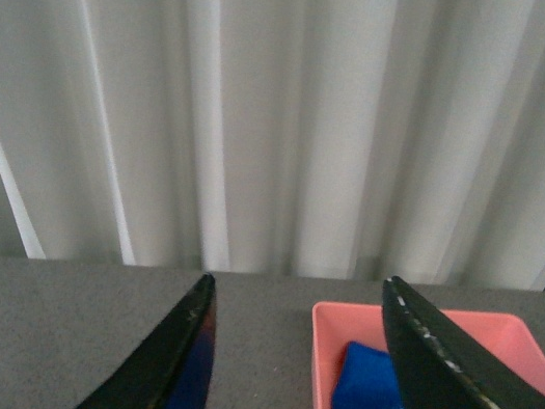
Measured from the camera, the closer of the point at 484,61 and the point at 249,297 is the point at 484,61.
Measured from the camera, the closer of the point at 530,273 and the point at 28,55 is the point at 28,55.
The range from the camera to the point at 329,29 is 48.7 cm.
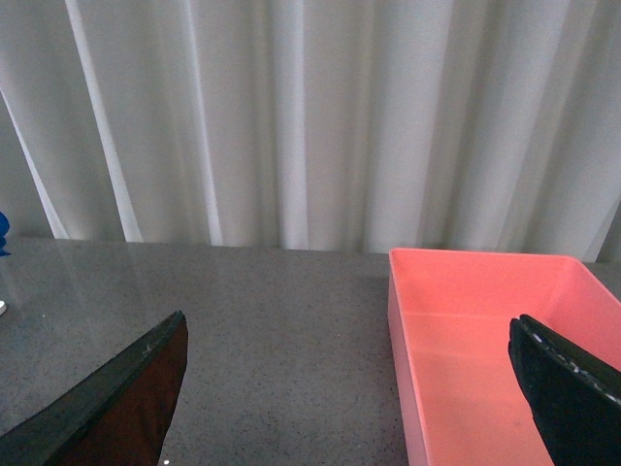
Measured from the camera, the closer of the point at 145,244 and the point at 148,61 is the point at 148,61.
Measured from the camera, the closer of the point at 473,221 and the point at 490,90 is the point at 490,90.
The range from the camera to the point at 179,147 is 68.2 cm.
